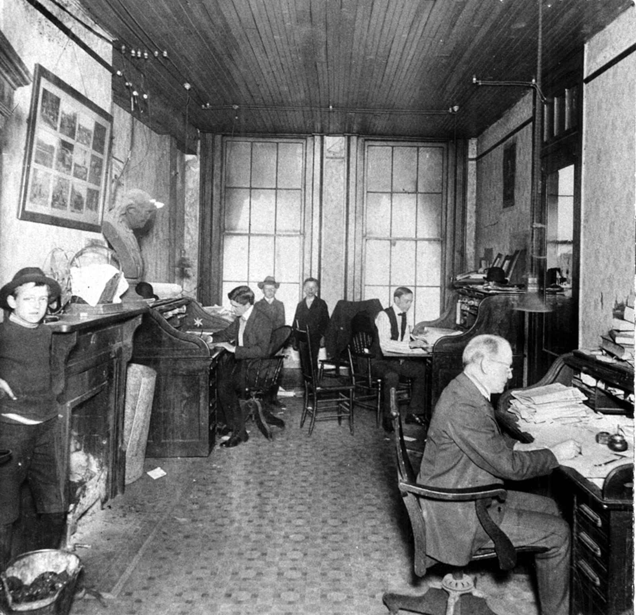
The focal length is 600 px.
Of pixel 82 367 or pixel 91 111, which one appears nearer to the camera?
pixel 82 367

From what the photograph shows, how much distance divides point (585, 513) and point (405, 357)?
146 inches

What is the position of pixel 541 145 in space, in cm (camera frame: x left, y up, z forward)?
(-227, 165, 614)

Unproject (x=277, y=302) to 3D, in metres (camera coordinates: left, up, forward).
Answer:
(0.50, 0.07, 7.47)

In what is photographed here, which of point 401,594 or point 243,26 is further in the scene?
point 243,26

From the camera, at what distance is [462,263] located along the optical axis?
8.98m

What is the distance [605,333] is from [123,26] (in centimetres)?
453

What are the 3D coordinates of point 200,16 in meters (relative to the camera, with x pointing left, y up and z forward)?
(0.92, 2.29, 4.76)

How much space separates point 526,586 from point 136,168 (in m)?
5.60

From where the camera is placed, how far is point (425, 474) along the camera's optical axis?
2.80 metres

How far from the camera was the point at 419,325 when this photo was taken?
7.50m

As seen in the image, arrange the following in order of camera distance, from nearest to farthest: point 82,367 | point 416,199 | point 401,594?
point 401,594 < point 82,367 < point 416,199

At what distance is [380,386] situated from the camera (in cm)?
651

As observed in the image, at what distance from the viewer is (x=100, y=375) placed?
12.9 feet

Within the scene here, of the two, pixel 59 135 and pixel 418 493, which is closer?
pixel 418 493

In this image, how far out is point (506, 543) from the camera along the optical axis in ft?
8.29

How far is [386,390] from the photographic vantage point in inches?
256

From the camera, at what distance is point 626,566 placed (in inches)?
91.7

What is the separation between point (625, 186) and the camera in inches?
171

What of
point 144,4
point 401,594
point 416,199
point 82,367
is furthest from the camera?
point 416,199

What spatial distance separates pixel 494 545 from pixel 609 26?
403 centimetres

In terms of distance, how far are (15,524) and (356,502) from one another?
2.23 m

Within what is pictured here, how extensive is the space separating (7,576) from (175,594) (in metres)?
0.86
